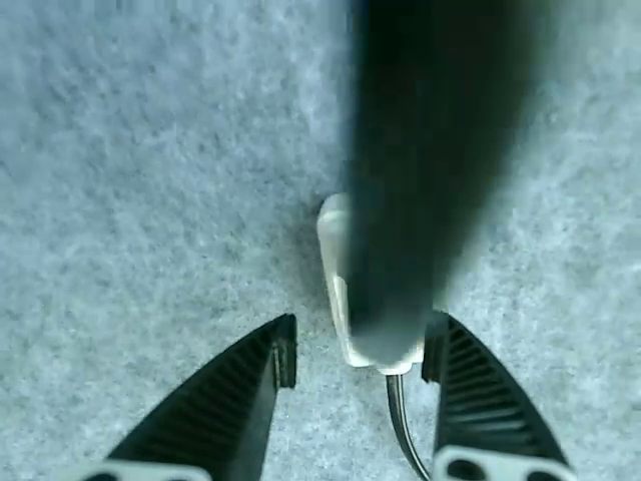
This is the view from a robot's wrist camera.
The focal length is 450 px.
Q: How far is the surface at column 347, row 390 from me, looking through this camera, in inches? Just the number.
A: 6.3
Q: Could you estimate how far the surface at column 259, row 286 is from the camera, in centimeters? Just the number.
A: 14.3
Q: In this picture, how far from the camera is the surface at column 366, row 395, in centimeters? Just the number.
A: 16.1
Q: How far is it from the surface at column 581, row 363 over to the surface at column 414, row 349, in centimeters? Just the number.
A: 6.0
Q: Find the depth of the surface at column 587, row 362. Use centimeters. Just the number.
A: 15.5
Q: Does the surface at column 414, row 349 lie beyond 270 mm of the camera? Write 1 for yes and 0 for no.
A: 0
